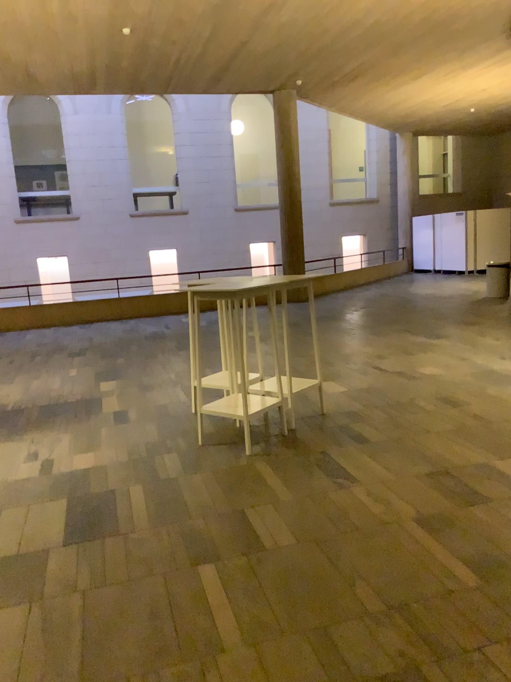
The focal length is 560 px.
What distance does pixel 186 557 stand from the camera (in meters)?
2.71

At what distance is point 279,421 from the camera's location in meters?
4.47

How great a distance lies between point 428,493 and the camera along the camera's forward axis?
319 centimetres

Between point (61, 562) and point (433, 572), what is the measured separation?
1.74 metres

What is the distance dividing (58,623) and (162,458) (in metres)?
1.76

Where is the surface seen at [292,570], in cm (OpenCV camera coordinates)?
(17, 106, 254)

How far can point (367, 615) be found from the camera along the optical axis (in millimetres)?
2203

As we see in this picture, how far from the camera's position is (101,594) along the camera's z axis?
246 centimetres

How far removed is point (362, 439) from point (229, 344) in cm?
123

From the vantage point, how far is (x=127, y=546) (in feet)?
9.34

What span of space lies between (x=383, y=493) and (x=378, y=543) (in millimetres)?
555

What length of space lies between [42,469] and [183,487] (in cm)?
116

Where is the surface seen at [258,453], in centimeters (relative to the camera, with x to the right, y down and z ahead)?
(3, 84, 397)

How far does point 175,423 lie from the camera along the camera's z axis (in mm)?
4715

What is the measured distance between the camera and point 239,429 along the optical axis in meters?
4.38

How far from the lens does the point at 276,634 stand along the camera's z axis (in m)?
2.13

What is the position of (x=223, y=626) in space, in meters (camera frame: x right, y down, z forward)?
(-0.12, 1.14, 2.19)
